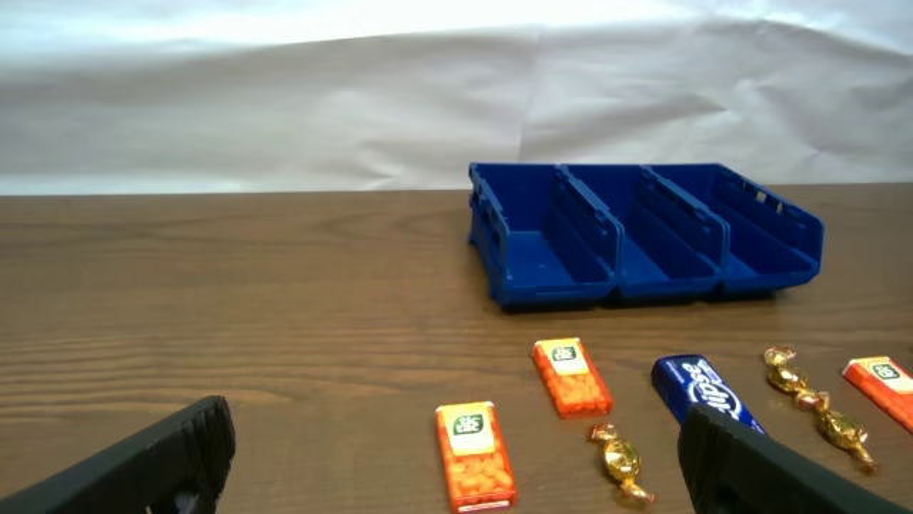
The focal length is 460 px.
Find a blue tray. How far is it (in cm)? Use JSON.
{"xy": [591, 233], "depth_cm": 42.0}
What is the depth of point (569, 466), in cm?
28.1
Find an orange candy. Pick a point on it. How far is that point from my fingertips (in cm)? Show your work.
Where the fingertips would meet: at (447, 429), depth ≈ 9.6 cm
Orange candy: at (581, 399), depth ≈ 31.5 cm
Ahead = object depth - fingertip depth = 31.5 - 9.6 = 21.9 cm
Right of the fingertips ≈ 9.2 cm
Down from the fingertips ≈ 6.0 cm
Straight-line distance = √(ahead² + right² + down²) = √(21.9² + 9.2² + 6.0²) = 24.5 cm
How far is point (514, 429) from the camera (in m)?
0.304
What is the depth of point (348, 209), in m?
0.574
